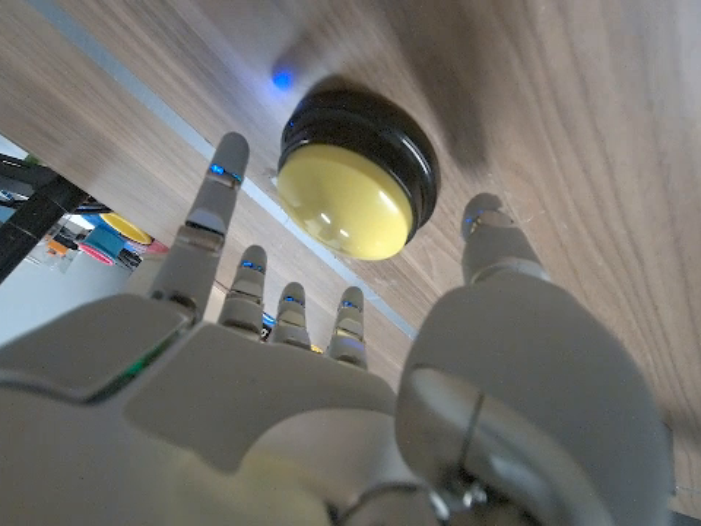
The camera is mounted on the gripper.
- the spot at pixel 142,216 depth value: 0.38 m.
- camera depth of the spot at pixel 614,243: 0.15 m.
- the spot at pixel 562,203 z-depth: 0.15 m.
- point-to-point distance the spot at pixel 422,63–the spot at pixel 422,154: 0.03 m.
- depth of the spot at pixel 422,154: 0.14 m.
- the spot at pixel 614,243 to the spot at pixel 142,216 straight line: 0.43 m.
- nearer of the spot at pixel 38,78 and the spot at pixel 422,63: The spot at pixel 422,63.
